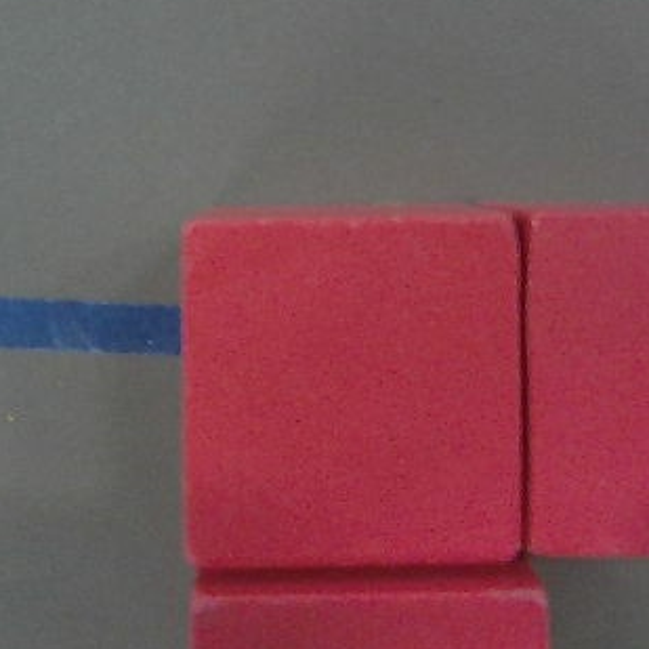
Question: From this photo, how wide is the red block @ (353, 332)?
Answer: 1.9 inches

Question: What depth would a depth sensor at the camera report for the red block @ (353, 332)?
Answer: 5.6 inches

